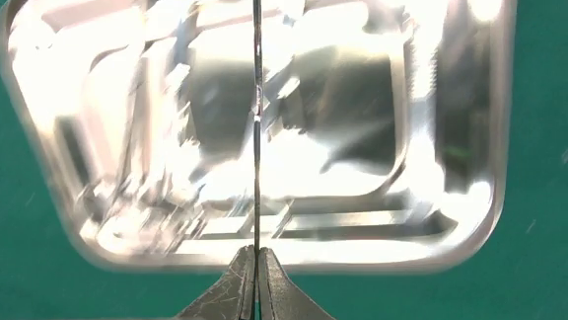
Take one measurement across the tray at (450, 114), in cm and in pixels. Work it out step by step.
Actual size ≈ 26.6 cm
Opposite edges: (20, 119), (508, 119)
Apparent size = 508 − 20 = 488 px
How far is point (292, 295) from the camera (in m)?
0.10
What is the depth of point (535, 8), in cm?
14.6
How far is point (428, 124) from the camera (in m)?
0.17
